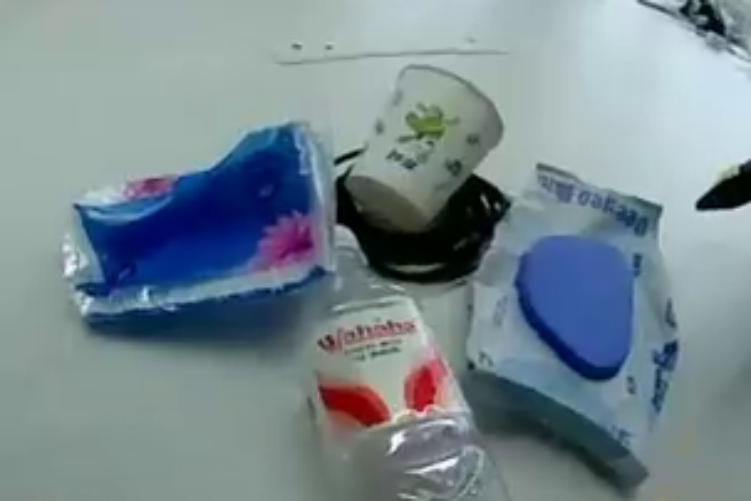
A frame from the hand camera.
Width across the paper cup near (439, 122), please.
approximately 59 millimeters

